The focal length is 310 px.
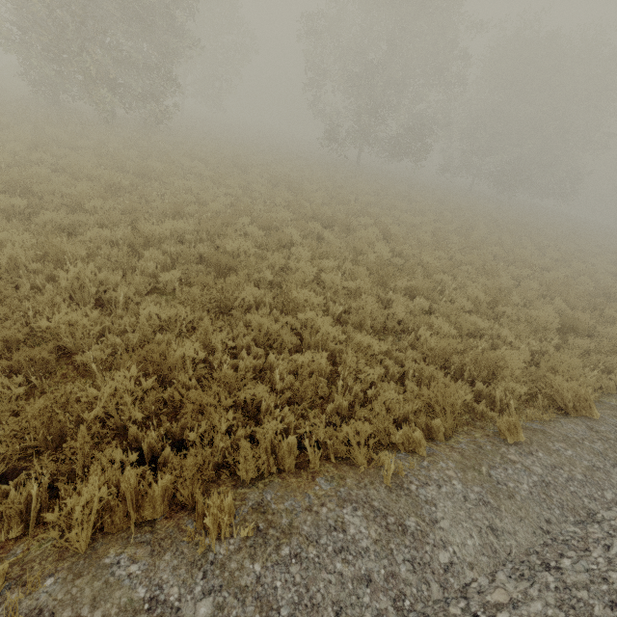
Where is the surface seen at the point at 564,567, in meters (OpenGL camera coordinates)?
(2.23, -2.26, -2.69)

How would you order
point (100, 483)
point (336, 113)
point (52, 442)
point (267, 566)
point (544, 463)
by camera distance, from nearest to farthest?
point (267, 566) → point (100, 483) → point (52, 442) → point (544, 463) → point (336, 113)

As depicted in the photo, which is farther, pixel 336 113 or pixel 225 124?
pixel 225 124

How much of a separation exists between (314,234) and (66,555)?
29.9 feet

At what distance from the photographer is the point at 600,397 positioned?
5.86 meters

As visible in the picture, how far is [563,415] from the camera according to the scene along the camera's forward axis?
4.99 meters

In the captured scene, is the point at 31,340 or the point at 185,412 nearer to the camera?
the point at 185,412

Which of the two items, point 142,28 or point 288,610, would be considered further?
point 142,28

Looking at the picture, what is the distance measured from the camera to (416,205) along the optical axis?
18625 mm

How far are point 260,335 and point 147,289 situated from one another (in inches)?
87.9

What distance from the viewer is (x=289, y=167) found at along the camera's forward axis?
824 inches

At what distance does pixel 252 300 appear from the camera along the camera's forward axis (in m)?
5.41

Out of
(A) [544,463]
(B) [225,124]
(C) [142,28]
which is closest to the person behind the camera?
(A) [544,463]

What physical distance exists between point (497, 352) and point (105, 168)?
514 inches

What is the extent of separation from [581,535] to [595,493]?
32.3 inches

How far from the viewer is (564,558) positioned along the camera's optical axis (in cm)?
277

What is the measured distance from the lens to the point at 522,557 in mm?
2760

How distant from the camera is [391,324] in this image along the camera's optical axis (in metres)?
6.20

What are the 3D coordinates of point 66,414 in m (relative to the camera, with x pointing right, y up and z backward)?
(-2.57, -1.12, -3.27)

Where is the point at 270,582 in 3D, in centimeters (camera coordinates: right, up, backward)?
(-27, -197, -222)

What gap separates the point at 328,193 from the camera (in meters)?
16.7
